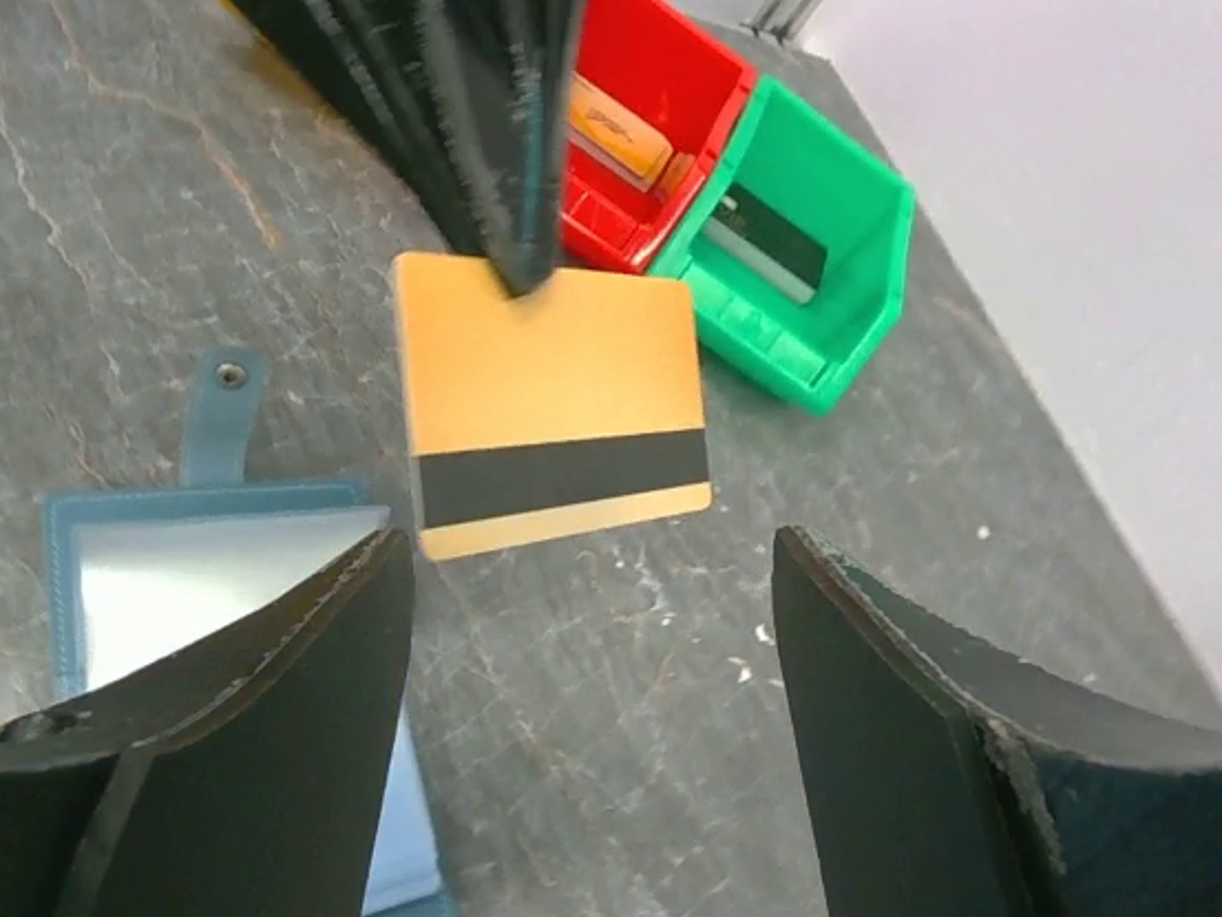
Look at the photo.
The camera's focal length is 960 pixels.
Moving the gold credit card at x=549, y=376 over to the green bin at x=803, y=169 requires a horizontal shift in the frame to the right.
Pushing the green bin at x=803, y=169 to the gold credit card at x=549, y=376 moves it, in depth from the camera, closer
Toward the red bin at x=655, y=58, the gold credit card at x=549, y=376 must move in the image in this vertical direction: up.
the depth move for the red bin at x=655, y=58 to reach the gold credit card at x=549, y=376, relative to the camera, is closer
